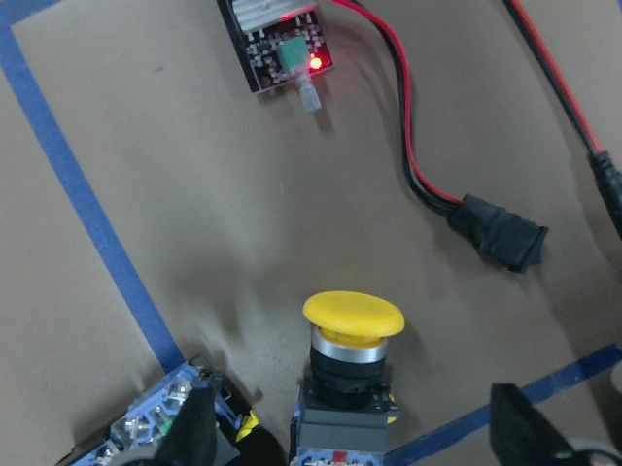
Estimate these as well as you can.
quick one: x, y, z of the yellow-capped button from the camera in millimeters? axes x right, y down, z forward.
(14, 31, 163)

